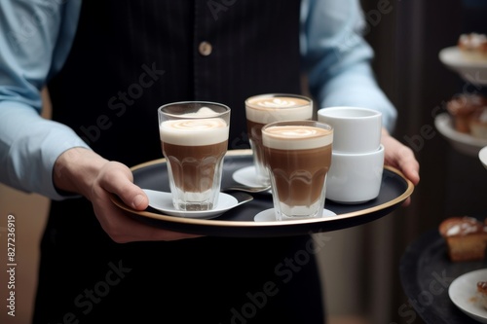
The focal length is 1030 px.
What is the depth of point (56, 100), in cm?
150.0
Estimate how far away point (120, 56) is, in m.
1.442
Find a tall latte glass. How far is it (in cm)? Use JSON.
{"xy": [194, 151], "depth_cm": 121.7}
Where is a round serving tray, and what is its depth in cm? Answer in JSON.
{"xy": [261, 202], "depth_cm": 127.4}
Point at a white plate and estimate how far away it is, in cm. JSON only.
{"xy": [170, 210], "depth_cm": 118.8}
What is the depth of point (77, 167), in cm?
126.6
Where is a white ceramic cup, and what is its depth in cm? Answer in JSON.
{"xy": [353, 127], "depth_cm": 125.2}
